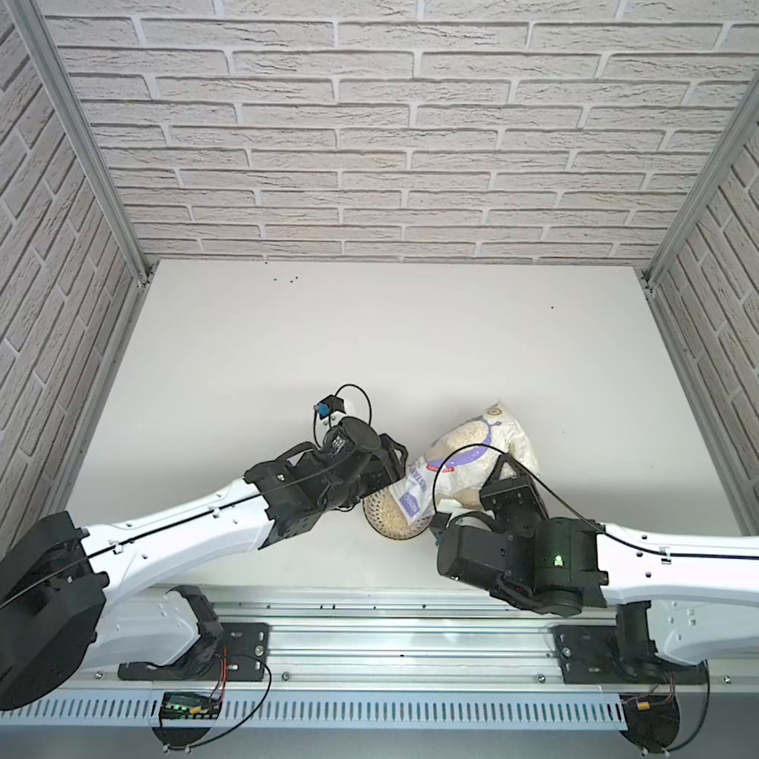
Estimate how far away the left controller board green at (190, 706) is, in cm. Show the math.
Endpoints: (160, 706), (221, 706)
Physical span ~ 8.7 cm
Apparent span = 221 - 160 = 61 px
Focal length ~ 540 px
Depth = focal length * physical span / apparent span = 540 * 8.7 / 61 = 77.0 cm
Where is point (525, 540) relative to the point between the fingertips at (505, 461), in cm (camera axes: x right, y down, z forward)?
-2.3, 4.0, -17.8
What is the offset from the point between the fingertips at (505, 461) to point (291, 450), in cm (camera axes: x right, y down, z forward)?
-28.6, -4.1, -10.7
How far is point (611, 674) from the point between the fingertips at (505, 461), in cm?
31.6
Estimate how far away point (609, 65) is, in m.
0.903
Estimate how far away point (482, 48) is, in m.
0.879
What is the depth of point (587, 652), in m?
0.747
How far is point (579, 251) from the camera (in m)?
1.233
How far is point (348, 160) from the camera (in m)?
1.042
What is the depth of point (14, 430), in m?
0.831
